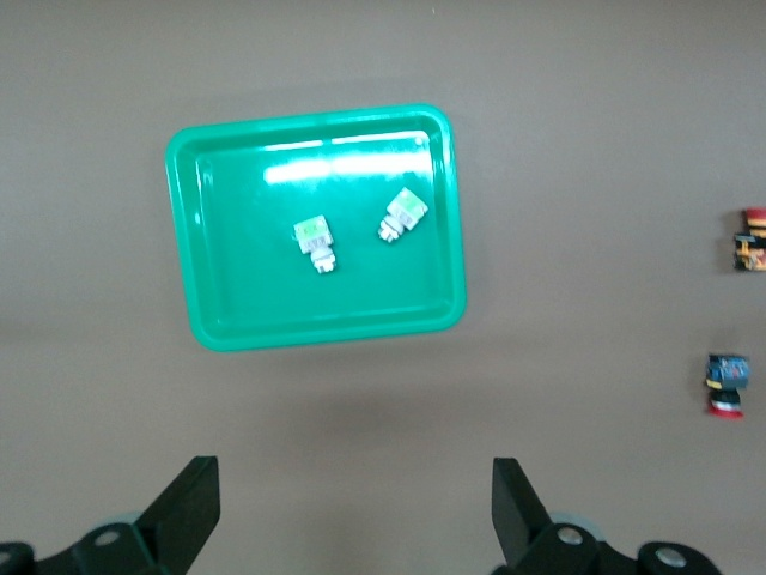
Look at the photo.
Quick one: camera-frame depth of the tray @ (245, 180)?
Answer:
56.0 cm
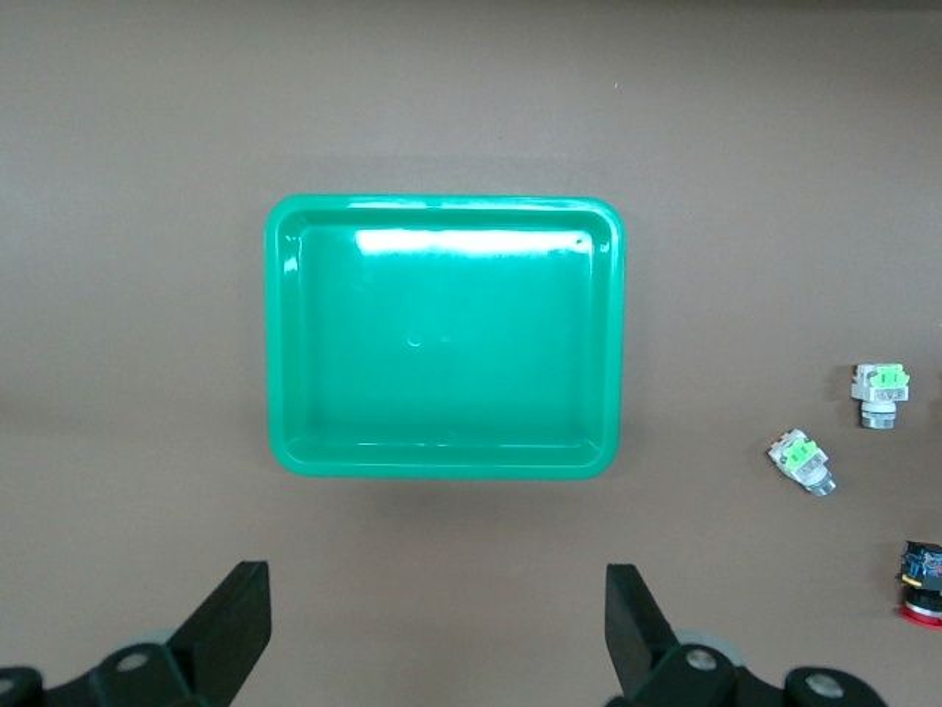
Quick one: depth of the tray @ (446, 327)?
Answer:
55.8 cm
